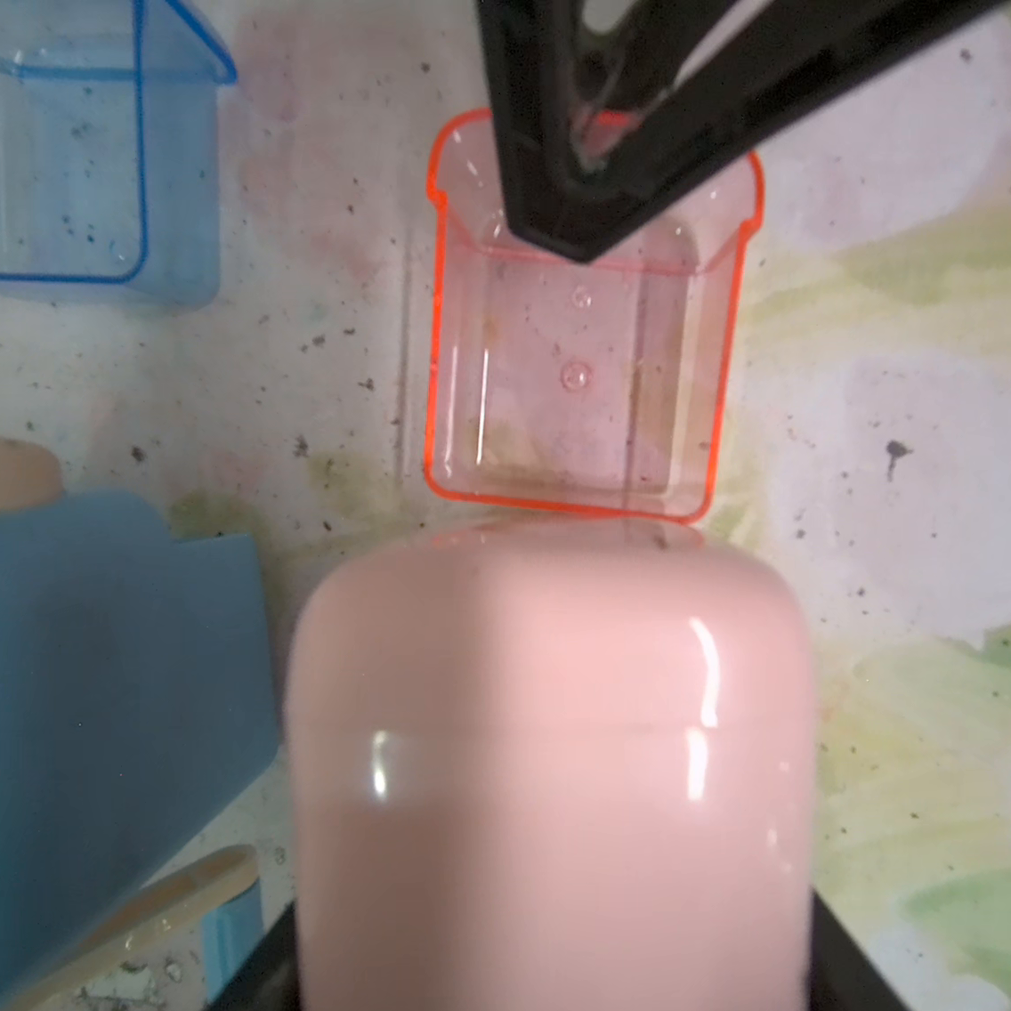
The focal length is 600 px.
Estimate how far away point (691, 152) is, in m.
0.076
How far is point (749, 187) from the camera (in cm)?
12.9
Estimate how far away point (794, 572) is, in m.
0.132
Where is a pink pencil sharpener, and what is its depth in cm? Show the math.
Position in the image: (546, 740)
Opposite edges: (293, 792), (814, 792)
Apparent span = 814 - 293 = 521 px
Real span: about 5.0 cm
Distance = focal length * real span / apparent span = 600 * 5.0 / 521 = 5.8 cm
